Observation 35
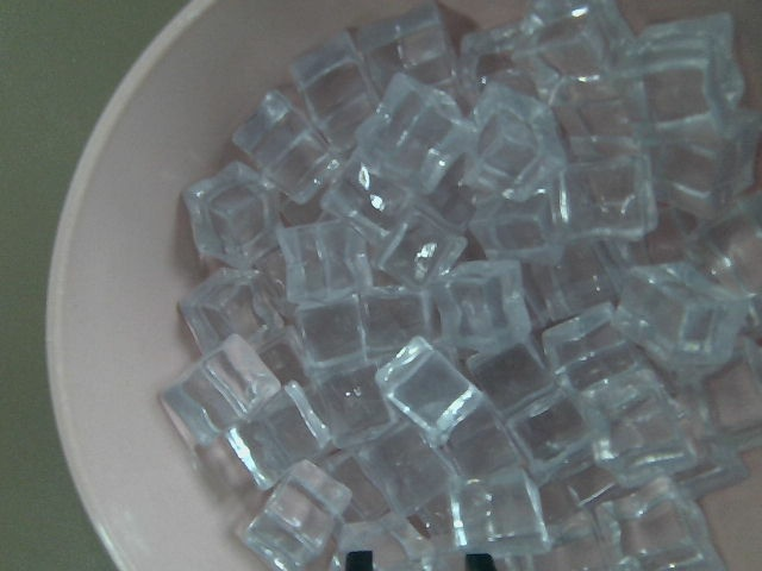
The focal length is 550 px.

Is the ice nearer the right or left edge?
left
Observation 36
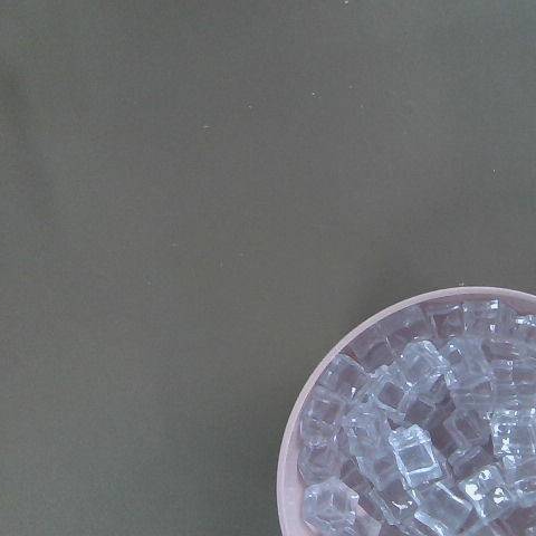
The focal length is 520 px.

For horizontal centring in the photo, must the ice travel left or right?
left
